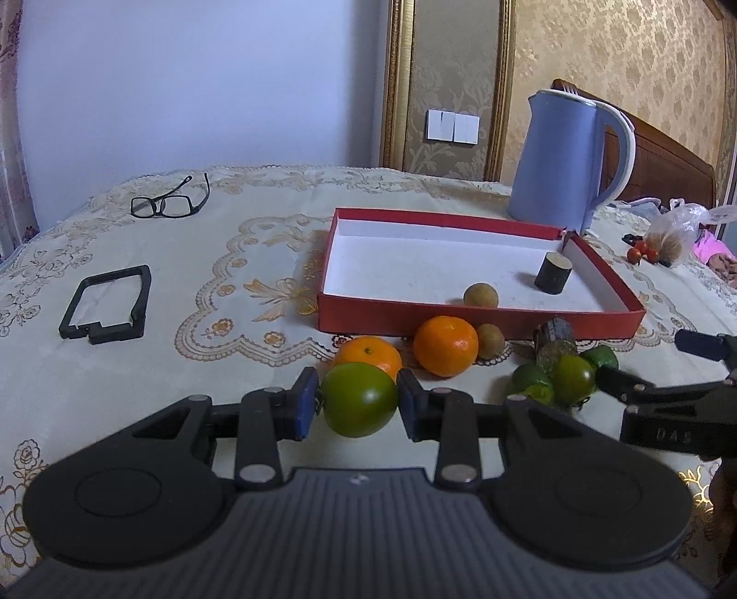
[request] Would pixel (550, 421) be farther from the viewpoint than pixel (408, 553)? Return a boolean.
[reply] true
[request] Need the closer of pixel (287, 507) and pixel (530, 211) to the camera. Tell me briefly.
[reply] That would be pixel (287, 507).
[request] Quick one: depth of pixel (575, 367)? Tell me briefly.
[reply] Around 19.4 centimeters.
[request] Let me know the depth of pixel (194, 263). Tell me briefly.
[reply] Maybe 33.7 centimeters.
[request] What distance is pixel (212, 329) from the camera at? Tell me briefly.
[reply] Looks like 25.1 centimeters.
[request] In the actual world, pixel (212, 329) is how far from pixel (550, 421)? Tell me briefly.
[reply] Approximately 24.0 centimeters.
